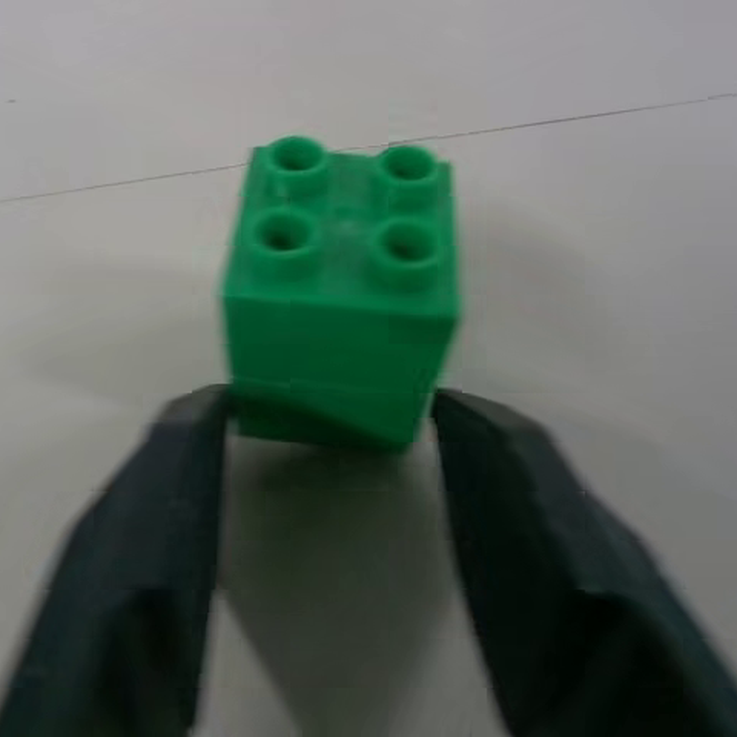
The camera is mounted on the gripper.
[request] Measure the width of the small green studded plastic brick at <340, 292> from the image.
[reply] Around 3.1 centimeters, I'd say.
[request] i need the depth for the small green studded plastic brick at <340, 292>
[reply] About 8.0 centimeters from the camera.
